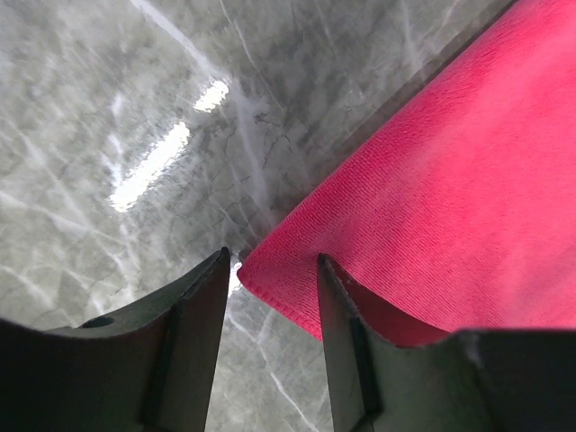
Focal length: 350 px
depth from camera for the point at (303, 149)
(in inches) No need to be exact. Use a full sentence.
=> In this image, the depth of the point at (303, 149) is roughly 6 inches.
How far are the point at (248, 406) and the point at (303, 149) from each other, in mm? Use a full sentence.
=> The straight-line distance between the point at (248, 406) and the point at (303, 149) is 143 millimetres.
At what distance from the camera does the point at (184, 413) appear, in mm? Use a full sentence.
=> The point at (184, 413) has a depth from the camera of 88 millimetres.
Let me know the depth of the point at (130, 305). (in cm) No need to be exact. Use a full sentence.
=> Measured from the camera, the point at (130, 305) is 9 centimetres away.
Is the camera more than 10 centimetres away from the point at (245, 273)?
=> Yes.
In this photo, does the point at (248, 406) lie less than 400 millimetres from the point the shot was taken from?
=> Yes.
